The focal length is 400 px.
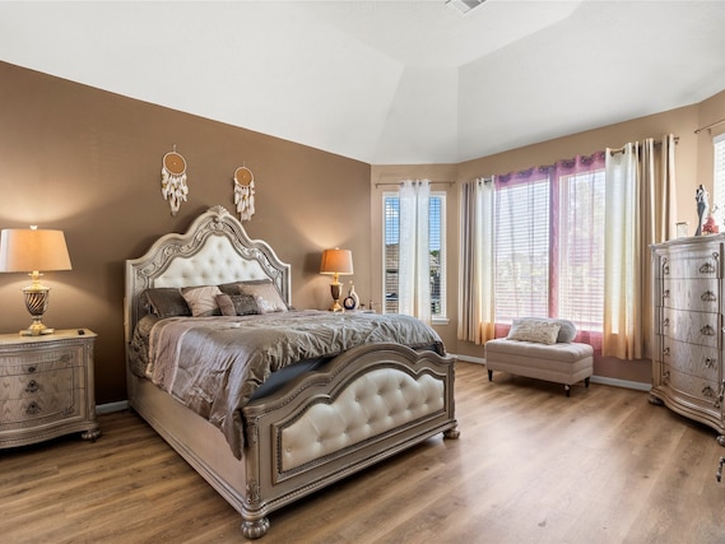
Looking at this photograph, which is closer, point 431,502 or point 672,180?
point 431,502

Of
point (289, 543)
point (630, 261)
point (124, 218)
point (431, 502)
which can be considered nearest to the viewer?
point (289, 543)

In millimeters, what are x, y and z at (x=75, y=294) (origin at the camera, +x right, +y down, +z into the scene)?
(-2348, 187, 3131)

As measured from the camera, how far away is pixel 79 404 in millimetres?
2678

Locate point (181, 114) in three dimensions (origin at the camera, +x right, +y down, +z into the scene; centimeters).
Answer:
(-175, -152, 373)

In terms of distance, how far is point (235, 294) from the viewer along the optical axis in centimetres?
351

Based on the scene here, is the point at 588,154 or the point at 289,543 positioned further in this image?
the point at 588,154

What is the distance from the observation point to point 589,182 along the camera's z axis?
4.50 metres

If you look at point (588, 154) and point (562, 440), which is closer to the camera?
point (562, 440)

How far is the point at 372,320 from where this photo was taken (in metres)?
2.58

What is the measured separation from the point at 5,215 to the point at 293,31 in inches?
109

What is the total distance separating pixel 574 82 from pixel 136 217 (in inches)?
174

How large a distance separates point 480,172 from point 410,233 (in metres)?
1.23

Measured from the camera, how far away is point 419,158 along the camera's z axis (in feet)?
18.1

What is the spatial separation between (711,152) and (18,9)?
5696 millimetres

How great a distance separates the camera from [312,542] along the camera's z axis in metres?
1.70

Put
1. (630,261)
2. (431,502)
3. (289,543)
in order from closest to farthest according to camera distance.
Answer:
(289,543) → (431,502) → (630,261)

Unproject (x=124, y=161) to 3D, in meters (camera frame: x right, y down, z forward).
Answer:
(-2.10, -0.98, 3.39)

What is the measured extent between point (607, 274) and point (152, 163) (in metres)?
4.67

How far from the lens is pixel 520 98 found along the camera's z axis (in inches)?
174

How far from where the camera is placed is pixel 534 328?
4.39 m

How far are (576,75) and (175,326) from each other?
4.30 m

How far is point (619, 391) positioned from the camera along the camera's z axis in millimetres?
4104
